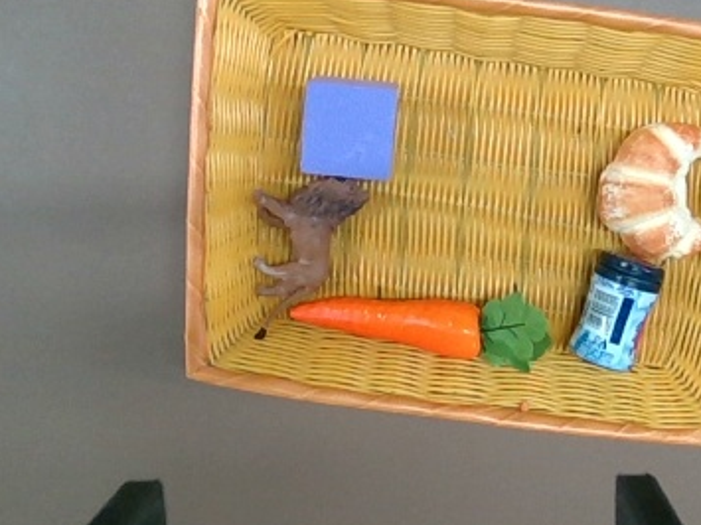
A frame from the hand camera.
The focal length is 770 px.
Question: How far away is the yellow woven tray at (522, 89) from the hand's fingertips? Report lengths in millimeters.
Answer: I'd put it at 422 mm.

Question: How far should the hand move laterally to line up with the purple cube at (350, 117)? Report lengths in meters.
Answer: Estimate: 0.047 m left.

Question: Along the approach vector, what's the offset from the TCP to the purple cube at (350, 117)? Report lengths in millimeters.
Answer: I'd say 346 mm.

